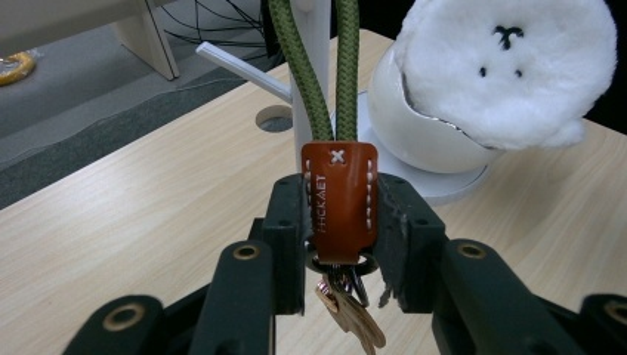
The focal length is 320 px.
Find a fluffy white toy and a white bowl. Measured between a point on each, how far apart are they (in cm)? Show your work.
Fluffy white toy: pixel (506, 62), depth: about 22.4 cm
White bowl: pixel (423, 141), depth: about 24.4 cm
Gap in the image plane: about 7.4 cm
Depth gap = 24.4 - 22.4 = 2.0 cm
Total distance = sqrt(gap in the image plane^2 + depth gap^2) = sqrt(7.4^2 + 2.0^2) = 7.7 cm
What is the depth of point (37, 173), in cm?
117.5
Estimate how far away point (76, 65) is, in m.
1.647
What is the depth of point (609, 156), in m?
0.330
